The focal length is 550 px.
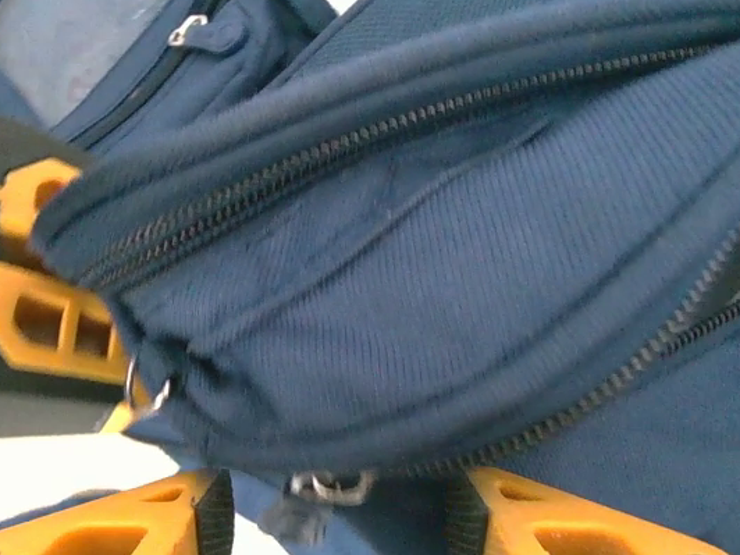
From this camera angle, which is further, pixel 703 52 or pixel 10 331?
pixel 10 331

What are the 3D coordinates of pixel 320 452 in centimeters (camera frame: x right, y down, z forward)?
(-0.7, 2.5, 7.8)

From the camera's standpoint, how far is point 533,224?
7.3 centimetres

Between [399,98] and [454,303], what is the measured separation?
28mm

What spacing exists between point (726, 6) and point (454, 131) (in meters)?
0.04

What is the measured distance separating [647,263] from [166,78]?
17.7 centimetres

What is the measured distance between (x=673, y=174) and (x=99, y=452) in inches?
10.84

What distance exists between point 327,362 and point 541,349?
0.03 m

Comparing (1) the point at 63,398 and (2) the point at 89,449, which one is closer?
(1) the point at 63,398

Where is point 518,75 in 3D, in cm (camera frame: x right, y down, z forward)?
(2.0, -2.7, 7.7)

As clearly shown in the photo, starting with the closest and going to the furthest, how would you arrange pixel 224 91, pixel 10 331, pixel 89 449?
pixel 10 331 < pixel 224 91 < pixel 89 449

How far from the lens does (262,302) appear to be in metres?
0.08

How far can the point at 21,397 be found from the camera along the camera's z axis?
9.9cm

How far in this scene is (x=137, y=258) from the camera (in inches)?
3.20

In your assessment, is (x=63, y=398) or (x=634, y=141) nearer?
(x=634, y=141)

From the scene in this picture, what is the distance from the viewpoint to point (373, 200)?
0.08 meters

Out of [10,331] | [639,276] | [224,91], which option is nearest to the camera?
[639,276]

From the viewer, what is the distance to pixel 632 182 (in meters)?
0.07

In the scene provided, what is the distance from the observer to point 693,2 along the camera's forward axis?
0.250 feet

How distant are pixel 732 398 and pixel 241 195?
100 mm

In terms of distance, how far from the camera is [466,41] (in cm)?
7.3

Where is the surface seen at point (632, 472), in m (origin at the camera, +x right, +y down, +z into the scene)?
(0.048, 0.036, 0.102)

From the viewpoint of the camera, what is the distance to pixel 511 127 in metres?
0.08
